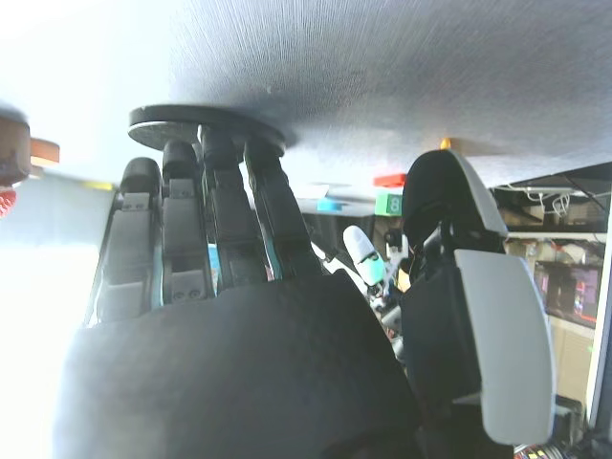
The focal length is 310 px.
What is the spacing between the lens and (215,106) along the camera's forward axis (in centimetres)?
14.4
